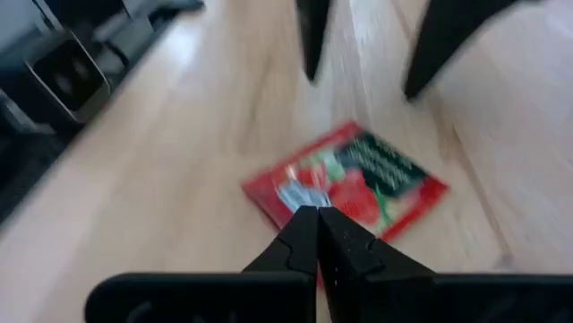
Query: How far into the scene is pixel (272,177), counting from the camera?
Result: About 15.2 centimetres.
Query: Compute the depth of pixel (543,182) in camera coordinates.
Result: About 13.7 centimetres.
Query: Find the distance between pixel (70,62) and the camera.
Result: About 18.2 centimetres.
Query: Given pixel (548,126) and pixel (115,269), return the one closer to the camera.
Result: Pixel (115,269).
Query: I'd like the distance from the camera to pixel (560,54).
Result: About 20.9 centimetres.
